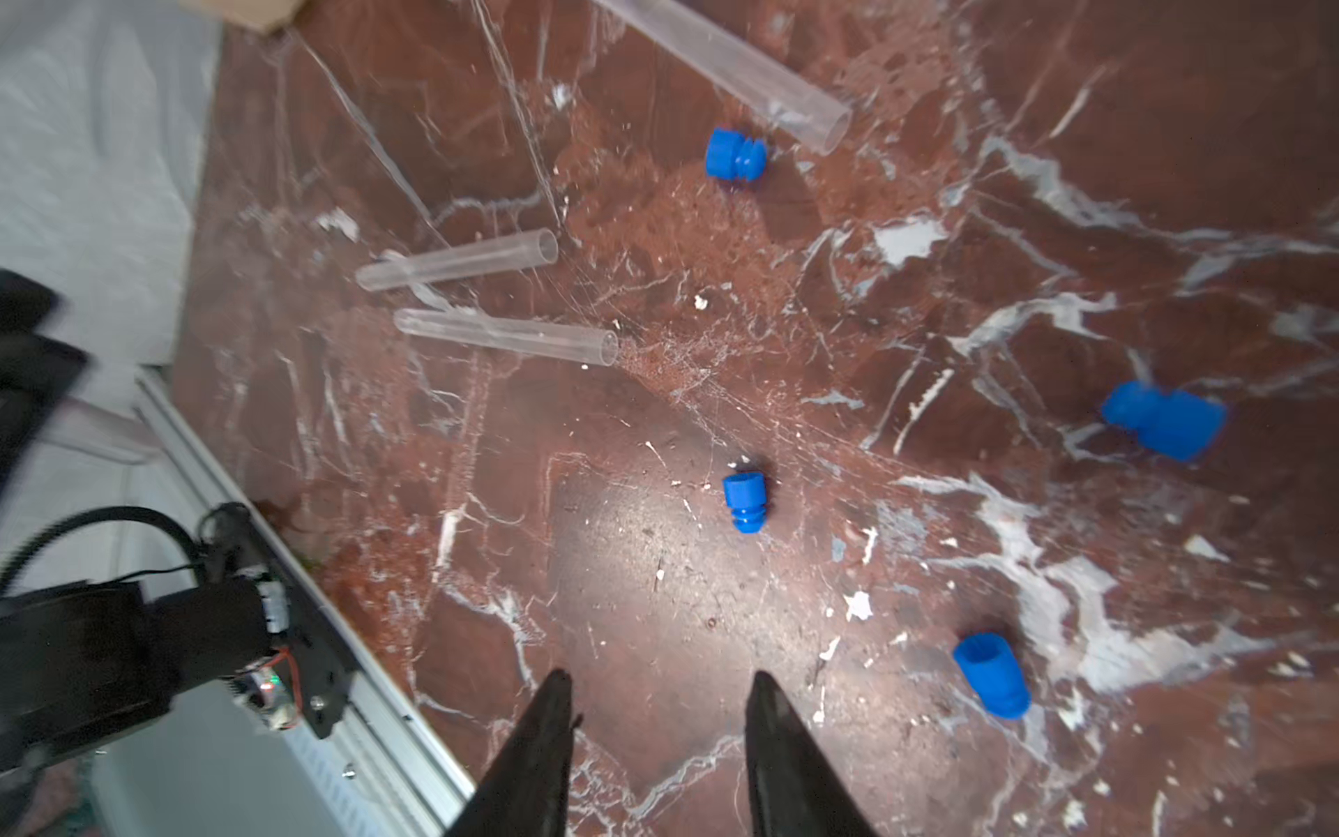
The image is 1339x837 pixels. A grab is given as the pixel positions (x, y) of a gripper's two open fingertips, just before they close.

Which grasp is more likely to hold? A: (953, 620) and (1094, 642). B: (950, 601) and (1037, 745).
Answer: B

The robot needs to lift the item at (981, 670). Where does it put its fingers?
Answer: [[937, 689], [1056, 649]]

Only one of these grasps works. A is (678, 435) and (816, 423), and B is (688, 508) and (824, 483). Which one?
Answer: B

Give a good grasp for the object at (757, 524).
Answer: [[711, 508], [799, 490]]

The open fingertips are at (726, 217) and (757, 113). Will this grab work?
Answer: Yes

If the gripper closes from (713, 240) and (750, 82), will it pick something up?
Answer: Yes

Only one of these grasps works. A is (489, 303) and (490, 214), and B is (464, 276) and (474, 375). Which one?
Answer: A

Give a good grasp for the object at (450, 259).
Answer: [[493, 222], [493, 296]]

